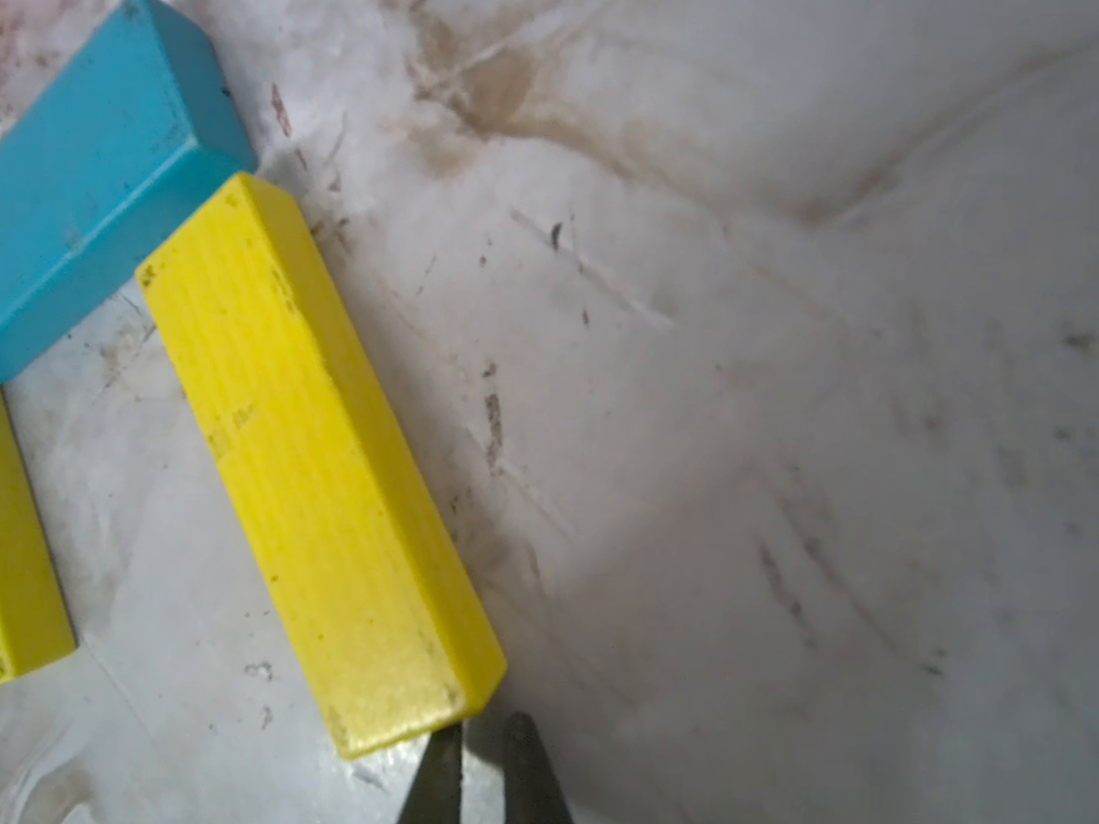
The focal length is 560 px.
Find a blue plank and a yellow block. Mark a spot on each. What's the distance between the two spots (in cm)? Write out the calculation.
Blue plank: at (126, 144), depth ≈ 9.9 cm
Yellow block: at (393, 639), depth ≈ 8.7 cm
Offset across the image ≈ 9.2 cm
Depth offset = 9.9 - 8.7 = 1.2 cm
Total distance = sqrt(offset across the image^2 + depth offset^2) = sqrt(9.2^2 + 1.2^2) = 9.3 cm
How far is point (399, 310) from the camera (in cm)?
9.9
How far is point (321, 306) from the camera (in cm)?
9.4
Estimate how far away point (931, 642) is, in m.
0.075
